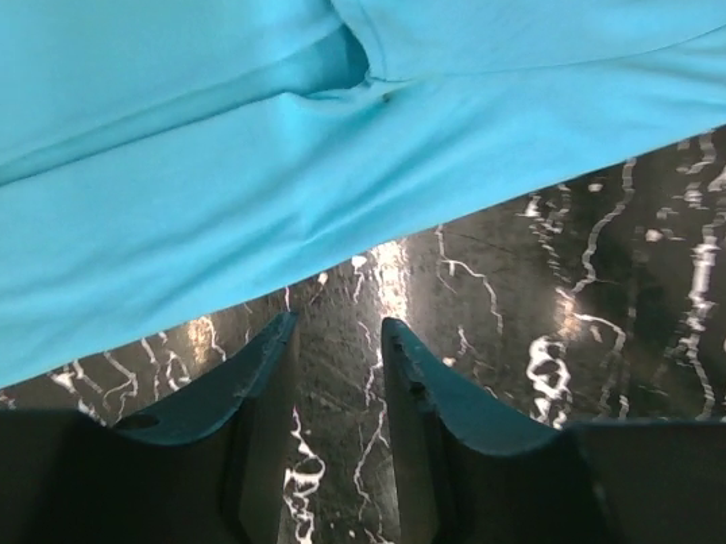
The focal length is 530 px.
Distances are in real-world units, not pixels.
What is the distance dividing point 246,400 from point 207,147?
18.9 centimetres

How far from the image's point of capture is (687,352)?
33.3 centimetres

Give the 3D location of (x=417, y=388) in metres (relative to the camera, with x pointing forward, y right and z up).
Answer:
(0.093, 0.010, -0.020)

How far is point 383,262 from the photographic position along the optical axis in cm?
28.4

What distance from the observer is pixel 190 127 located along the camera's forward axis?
0.243m

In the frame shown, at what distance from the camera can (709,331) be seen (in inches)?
13.02

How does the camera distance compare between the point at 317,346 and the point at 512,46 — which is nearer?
the point at 512,46

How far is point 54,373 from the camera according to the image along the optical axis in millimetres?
277

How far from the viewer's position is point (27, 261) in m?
0.250

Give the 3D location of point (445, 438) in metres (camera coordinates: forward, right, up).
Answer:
(0.068, 0.011, -0.021)

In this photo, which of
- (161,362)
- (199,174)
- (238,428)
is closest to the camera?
(238,428)

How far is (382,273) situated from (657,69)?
0.168 m

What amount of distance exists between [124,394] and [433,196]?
199 millimetres

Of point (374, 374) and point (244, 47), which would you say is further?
point (374, 374)

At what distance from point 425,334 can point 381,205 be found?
0.271 feet

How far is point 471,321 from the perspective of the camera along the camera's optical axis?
11.97 inches

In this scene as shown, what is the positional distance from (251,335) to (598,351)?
20.7 cm

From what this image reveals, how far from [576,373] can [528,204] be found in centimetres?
11.4

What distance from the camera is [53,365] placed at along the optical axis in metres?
0.268

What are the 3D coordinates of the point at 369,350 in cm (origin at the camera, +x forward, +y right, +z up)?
(30.0, 0.3, -4.4)

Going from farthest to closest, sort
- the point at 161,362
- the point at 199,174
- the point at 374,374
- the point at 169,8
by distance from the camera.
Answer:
the point at 374,374 → the point at 161,362 → the point at 199,174 → the point at 169,8

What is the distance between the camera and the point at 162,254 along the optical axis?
0.258 metres

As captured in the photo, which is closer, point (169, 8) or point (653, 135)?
point (169, 8)
